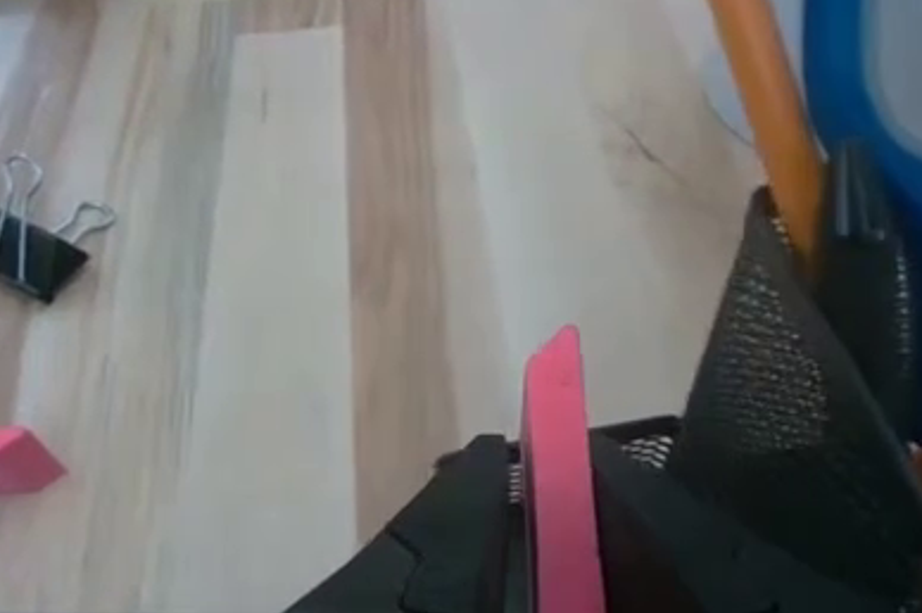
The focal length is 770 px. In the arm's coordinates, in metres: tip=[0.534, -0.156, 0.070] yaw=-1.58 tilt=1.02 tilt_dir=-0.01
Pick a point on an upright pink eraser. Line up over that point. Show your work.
Upright pink eraser: at (554, 521)
Going straight down, the gripper lands at: (543, 460)
Offset right in the picture: about 0.000 m
Offset up in the picture: about -0.014 m
Picture right, in the arm's axes = (cos(yaw), sin(yaw)) = (cos(-1.58), sin(-1.58)) = (-0.009, -1.000)
Picture up, in the arm's axes = (-sin(yaw), cos(yaw)) = (1.000, -0.009)
Move = offset right * picture right + offset up * picture up = 0.000 * (-0.009, -1.000) + (-0.014) * (1.000, -0.009) = (-0.014, 0.000) m
Target = tip + move = (0.534, -0.156) + (-0.014, 0.000) = (0.520, -0.156) m
Distance to move = sqrt((-0.014)^2 + 0.000^2) = 0.014 m
Lined up already (within 0.02 m)? 0.014 < 0.02, so yes
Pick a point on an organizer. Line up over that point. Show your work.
Organizer: at (823, 457)
Going straight down, the gripper lands at: (543, 460)
Offset right in the picture: about 0.037 m
Offset up in the picture: about -0.003 m
Picture right, in the arm's axes = (cos(yaw), sin(yaw)) = (cos(-1.58), sin(-1.58)) = (-0.009, -1.000)
Picture up, in the arm's axes = (-sin(yaw), cos(yaw)) = (1.000, -0.009)
Move = offset right * picture right + offset up * picture up = 0.037 * (-0.009, -1.000) + (-0.003) * (1.000, -0.009) = (-0.003, -0.037) m
Target = tip + move = (0.534, -0.156) + (-0.003, -0.037) = (0.531, -0.193) m
Distance to move = sqrt((-0.003)^2 + (-0.037)^2) = 0.037 m
Lined up already (within 0.02 m)? 0.037 >= 0.02, so no
